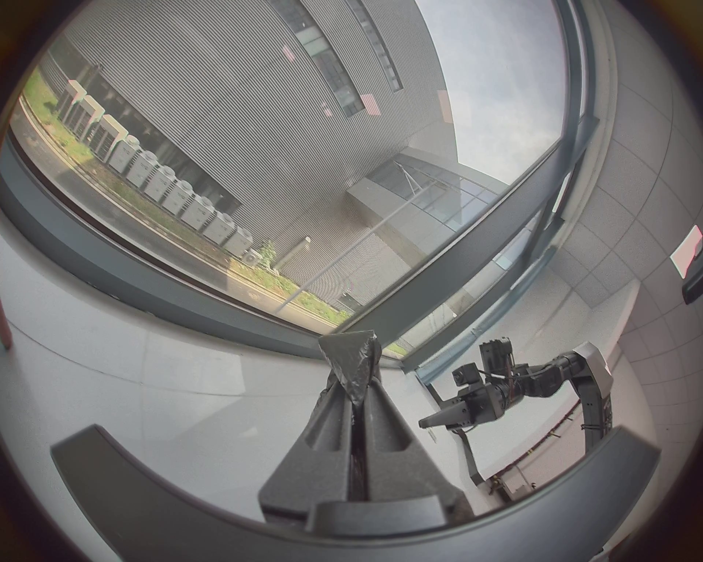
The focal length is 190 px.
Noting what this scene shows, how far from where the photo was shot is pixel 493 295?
6.040 ft

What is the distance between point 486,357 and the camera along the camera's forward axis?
27.3 centimetres

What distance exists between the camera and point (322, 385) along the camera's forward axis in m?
0.621

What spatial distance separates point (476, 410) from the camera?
195 millimetres

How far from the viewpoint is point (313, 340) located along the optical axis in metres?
0.709

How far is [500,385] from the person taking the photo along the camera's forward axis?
0.226 meters

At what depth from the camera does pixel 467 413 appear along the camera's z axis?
0.650ft
